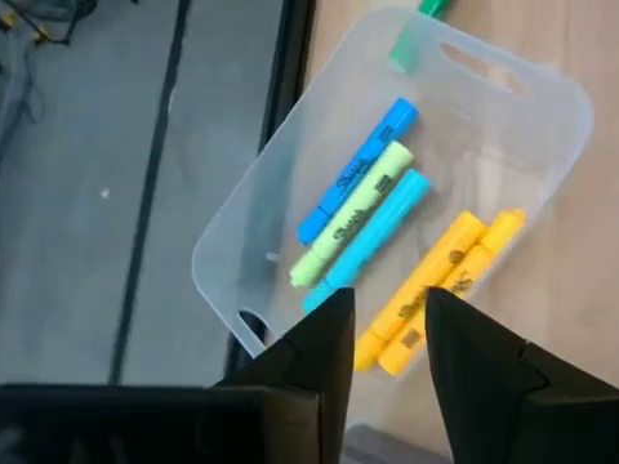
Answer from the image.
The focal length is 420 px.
> In this picture, how far from the camera is pixel x=611, y=325? Reply in plain English.
About 0.7 feet from the camera.
> At what distance from the camera does pixel x=150, y=326 appear? Reply in plain English.
Its depth is about 5.2 feet.
> Say the depth of pixel x=4, y=277. Reply in plain English.
The camera is 7.0 feet from pixel x=4, y=277.
> Which one's nearer, pixel x=375, y=306 or pixel x=236, y=97? Reply in plain English.
Pixel x=375, y=306 is closer to the camera.
> How far is pixel x=185, y=300 from where the picture was taken? Reply in plain English.
Estimated at 5.0 feet.
> What's the distance to pixel x=188, y=281 from the camera position? Reply in plain English.
Maybe 5.1 feet.
